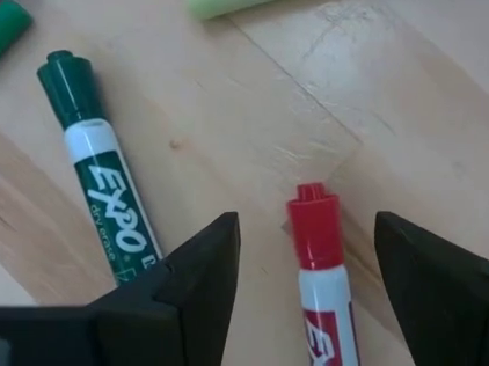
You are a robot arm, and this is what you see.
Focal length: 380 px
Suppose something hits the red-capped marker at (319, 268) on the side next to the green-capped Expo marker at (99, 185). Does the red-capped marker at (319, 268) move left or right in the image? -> right
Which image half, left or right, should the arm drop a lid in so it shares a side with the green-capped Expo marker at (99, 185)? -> left
